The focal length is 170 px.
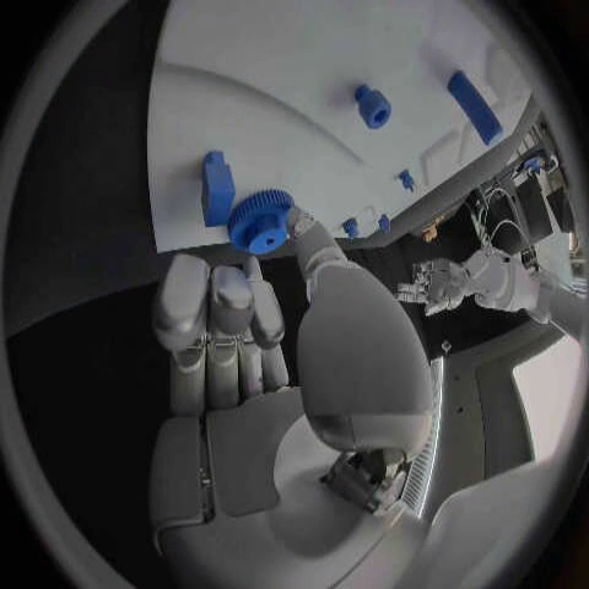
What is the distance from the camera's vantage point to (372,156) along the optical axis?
10.1 centimetres

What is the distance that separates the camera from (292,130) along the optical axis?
72 mm

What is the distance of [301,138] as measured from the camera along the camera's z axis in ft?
0.26

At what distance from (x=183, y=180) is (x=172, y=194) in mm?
10

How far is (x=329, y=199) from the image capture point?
15.5cm

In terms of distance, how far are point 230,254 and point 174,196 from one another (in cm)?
12.2

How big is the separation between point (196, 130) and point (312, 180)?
0.09 meters

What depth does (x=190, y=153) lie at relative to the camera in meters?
0.06

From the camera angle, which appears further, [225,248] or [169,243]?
[225,248]

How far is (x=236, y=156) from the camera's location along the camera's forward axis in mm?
73

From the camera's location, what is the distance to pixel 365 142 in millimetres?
83

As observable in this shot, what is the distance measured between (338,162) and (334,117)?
0.05 m

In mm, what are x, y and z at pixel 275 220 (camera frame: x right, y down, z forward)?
(-11, -44, 119)

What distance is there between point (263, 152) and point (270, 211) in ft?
0.13

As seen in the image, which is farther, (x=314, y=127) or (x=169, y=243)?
(x=169, y=243)

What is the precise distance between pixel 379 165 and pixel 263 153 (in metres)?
0.10

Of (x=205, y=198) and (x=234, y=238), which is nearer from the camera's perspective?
(x=205, y=198)

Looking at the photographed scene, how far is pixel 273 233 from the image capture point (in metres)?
0.12

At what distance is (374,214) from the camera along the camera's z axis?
20.3cm

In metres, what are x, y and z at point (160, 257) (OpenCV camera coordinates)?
(-0.126, -0.029, 0.130)

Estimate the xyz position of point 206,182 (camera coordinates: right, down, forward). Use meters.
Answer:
(-0.036, -0.039, 0.060)

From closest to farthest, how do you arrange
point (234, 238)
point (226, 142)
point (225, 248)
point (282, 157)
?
point (226, 142)
point (282, 157)
point (234, 238)
point (225, 248)

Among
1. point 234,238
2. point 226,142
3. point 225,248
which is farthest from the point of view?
point 225,248
